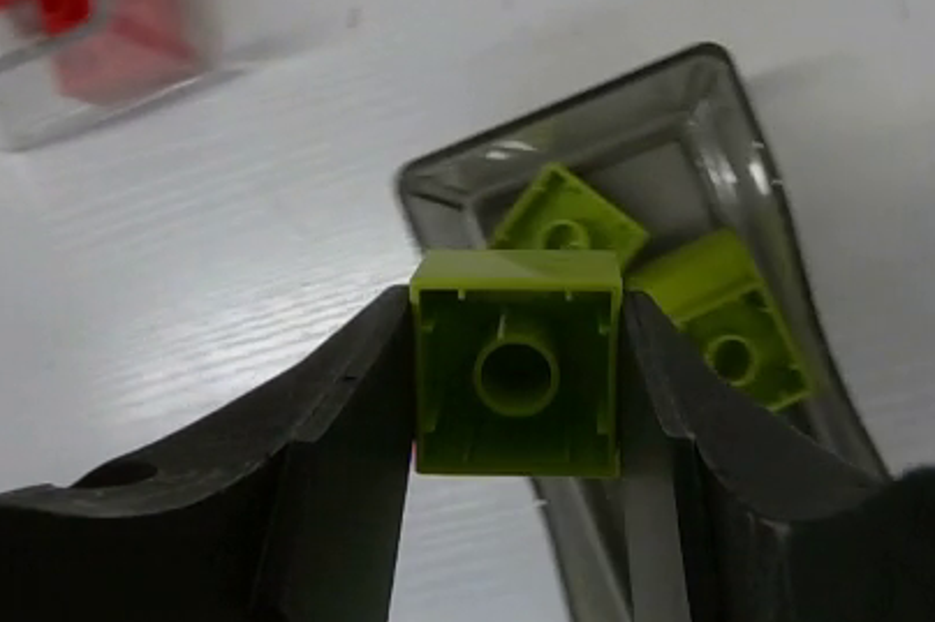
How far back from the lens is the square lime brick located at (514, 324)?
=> 13.4 cm
